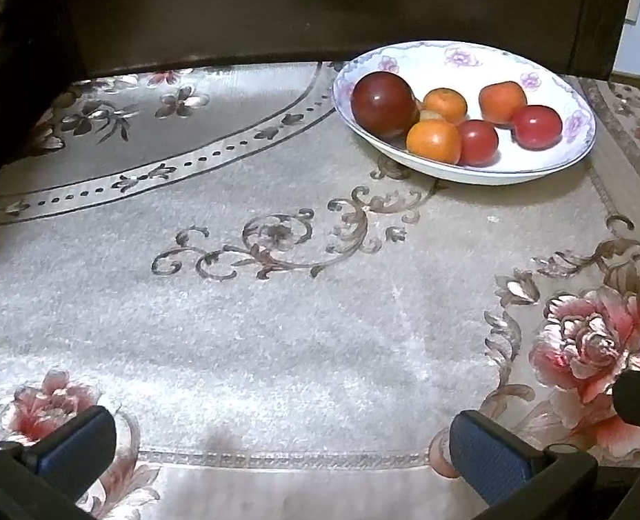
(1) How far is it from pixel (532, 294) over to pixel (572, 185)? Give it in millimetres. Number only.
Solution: 106
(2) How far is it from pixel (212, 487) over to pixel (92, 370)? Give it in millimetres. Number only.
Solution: 82
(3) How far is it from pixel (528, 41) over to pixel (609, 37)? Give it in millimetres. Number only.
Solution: 83
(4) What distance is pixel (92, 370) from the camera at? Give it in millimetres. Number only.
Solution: 215
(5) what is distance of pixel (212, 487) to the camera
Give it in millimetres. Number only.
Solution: 180
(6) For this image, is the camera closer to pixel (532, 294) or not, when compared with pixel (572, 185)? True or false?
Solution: true
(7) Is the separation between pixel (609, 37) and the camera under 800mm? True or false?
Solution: true
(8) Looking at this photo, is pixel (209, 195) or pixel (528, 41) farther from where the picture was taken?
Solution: pixel (528, 41)
